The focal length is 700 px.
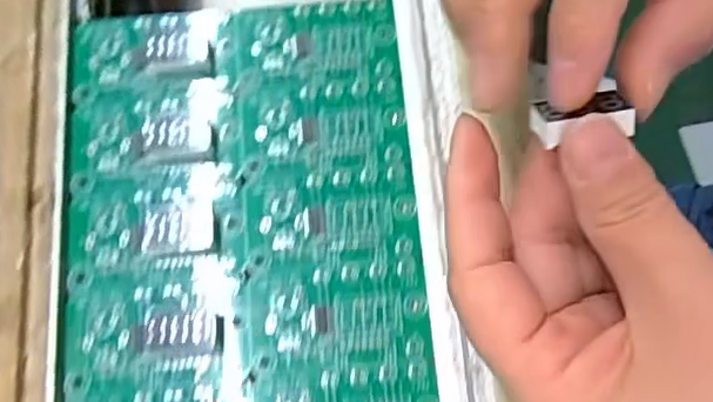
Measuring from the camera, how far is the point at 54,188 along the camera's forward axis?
263 millimetres

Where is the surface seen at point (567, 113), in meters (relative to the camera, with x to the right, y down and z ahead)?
(0.052, -0.021, 0.171)

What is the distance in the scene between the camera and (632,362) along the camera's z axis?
6.15 inches

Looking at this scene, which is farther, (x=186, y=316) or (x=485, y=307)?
(x=186, y=316)

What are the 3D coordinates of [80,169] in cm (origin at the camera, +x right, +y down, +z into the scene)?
(-10.1, -1.0, 27.0)

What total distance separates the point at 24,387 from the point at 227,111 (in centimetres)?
12.0

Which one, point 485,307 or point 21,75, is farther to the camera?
point 21,75

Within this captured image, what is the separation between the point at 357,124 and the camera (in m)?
0.27

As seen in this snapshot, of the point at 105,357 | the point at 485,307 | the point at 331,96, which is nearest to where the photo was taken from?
the point at 485,307

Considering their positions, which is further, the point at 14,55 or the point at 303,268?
the point at 14,55

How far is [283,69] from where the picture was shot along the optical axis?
0.922 feet

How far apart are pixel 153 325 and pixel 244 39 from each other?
117 millimetres

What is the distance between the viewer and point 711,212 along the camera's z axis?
41.1cm

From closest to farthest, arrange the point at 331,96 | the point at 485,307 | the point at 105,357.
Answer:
the point at 485,307, the point at 105,357, the point at 331,96

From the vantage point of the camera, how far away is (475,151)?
18.2 centimetres

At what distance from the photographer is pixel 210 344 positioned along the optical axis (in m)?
0.24

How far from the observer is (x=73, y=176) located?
10.61 inches

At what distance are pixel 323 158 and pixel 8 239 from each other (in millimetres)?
112

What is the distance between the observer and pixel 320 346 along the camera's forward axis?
0.24 metres

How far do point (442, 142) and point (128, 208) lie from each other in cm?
11.6

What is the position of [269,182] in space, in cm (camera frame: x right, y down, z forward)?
(-3.1, -0.6, 26.3)

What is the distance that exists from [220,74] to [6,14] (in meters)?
0.08

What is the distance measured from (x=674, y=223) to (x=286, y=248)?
137 mm
